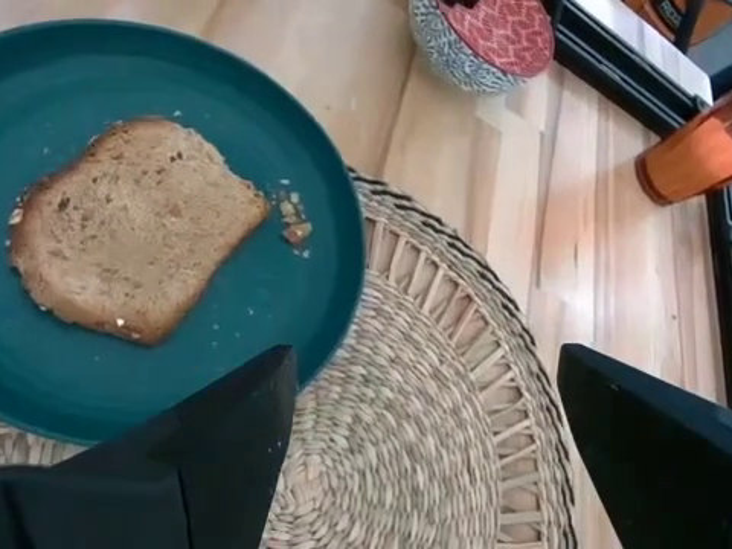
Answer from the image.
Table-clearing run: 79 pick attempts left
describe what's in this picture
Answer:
A slice of brown bread with some crumbs sits on a teal plate over a round woven placemat on a wooden table, with a small patterned bowl and an orange cup-like object nearby and dark gripper fingers in the foreground.
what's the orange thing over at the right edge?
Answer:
It looks like an orange translucent cup or glass.
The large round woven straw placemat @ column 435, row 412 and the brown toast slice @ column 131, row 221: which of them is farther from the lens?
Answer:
The large round woven straw placemat.
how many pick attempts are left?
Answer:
79 pick attempts
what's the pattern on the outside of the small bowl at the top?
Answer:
small dark marks on a pale background
